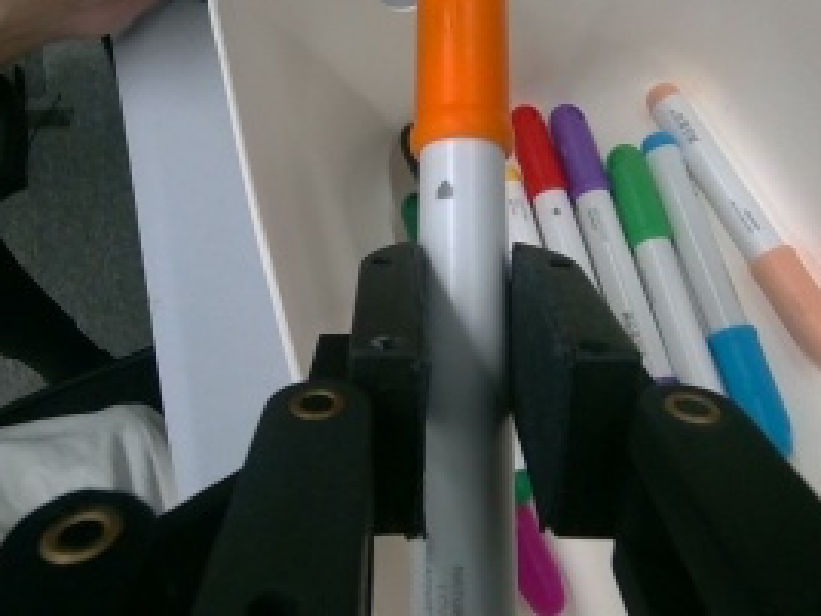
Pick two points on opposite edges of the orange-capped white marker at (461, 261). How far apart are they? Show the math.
Actual size ≈ 1.2 cm
Opposite edges: (431, 262), (507, 261)
Size in the image = √((507 − 431)² + (262 − 261)²) = 76 px
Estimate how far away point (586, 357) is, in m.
0.07
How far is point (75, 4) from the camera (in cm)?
32.8
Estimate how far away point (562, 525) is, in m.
0.08
